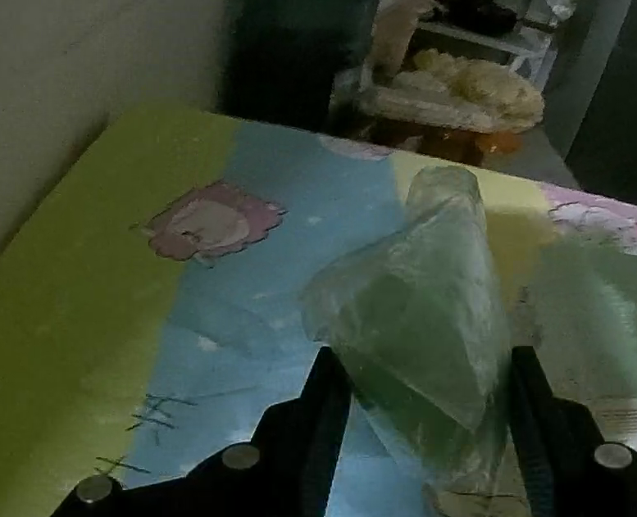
Point (138, 36) has a depth from the camera of seventeen inches.
From the viewpoint of this photo, point (191, 36) is twenty-four inches away.
Comparing how far point (106, 249) and point (481, 498) are from the camera, the nearer is point (481, 498).
Depth comparison of point (206, 168) and point (388, 484): the farther is point (206, 168).
From the viewpoint of this photo, point (591, 34) is sixty-six inches away.
The straight-line distance between point (591, 34) and point (388, 484) is eighty-two inches.
